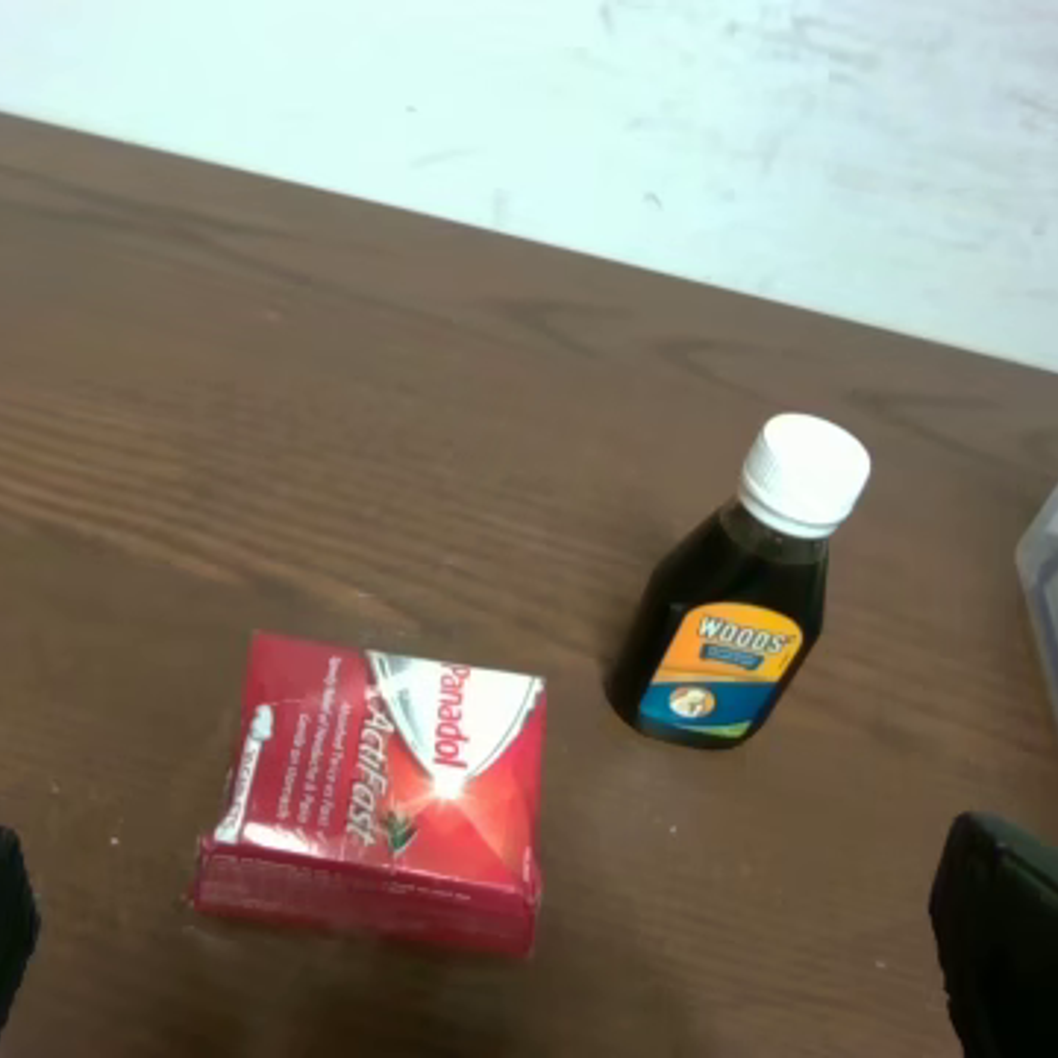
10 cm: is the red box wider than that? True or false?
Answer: false
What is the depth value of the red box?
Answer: about 23.2 cm
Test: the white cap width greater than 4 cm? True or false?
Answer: false
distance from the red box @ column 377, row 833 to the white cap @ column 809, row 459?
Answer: about 14.6 cm
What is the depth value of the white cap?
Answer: about 25.1 cm
